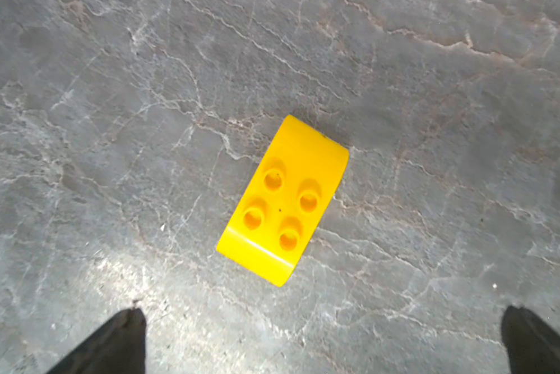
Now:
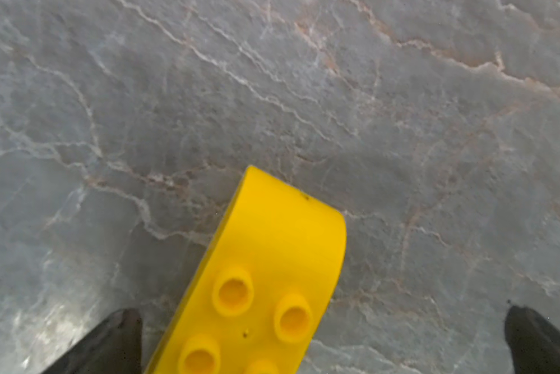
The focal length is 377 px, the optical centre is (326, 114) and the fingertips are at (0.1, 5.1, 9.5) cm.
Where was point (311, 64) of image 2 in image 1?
[327, 48]
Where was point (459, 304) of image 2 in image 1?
[440, 218]
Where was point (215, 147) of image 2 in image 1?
[267, 103]
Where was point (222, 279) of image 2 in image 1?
[266, 174]
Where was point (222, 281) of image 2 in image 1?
[266, 175]
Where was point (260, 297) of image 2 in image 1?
[288, 187]
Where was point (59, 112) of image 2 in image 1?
[179, 81]
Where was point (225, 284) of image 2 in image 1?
[268, 176]
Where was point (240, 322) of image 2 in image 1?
[276, 200]
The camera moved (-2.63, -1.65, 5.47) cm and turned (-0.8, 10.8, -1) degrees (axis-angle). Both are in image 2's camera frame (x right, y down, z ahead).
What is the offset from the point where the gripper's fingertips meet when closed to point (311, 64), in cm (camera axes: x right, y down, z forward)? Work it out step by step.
Match in image 1: (327, 48)
Lens distortion: small
With the camera's turn undone = (327, 48) rotated by (0.8, -10.8, 1) degrees = (256, 41)
Parallax in x = 256 - 311 = -55 px
Pixels from centre = 256 - 326 = -70 px
Depth = (focal length * move right - pixels from centre * move ahead) / parallax = (377 * (-2.63) - (-70) * 5.47) / (-55) = (-991.51 - (-382.9)) / (-55) = -608.61 / (-55) = 11.1 cm
Right of the camera = (x - centre x) * depth / focal length = (311 - 326) * 11.1 / 377 = -0.4 cm
Down from the camera = (y - centre y) * depth / focal length = (64 - 114) * 11.1 / 377 = -1.5 cm
From the fingertips = (right, down, depth) - fingertips = (-0.4, -1.5, 11.1) - (0.1, 5.1, 9.5) = (-0.5, -6.6, 1.6) cm
Between the fingers? no
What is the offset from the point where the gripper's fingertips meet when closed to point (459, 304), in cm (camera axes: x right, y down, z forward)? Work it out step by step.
Match in image 1: (440, 218)
Lens distortion: small
With the camera's turn undone = (440, 218) rotated by (0.8, -10.8, 1) degrees = (364, 210)
Parallax in x = 364 - 459 = -95 px
Pixels from centre = 364 - 326 = 38 px
Depth = (focal length * move right - pixels from centre * move ahead) / parallax = (377 * (-2.63) - 38 * 5.47) / (-95) = (-991.51 - 207.86) / (-95) = -1199.37 / (-95) = 12.6 cm
Right of the camera ≈ 4.5 cm
Down from the camera ≈ 5.9 cm
From the fingertips = (right, down, depth) - fingertips = (4.5, 5.9, 12.6) - (0.1, 5.1, 9.5) = (4.4, 0.8, 3.1) cm
Between the fingers? no
